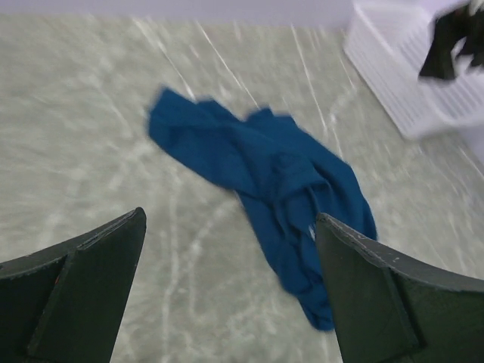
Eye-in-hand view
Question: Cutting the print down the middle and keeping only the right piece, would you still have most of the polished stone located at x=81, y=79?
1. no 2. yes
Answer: 1

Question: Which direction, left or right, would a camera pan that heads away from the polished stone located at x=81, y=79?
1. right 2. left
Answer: 1

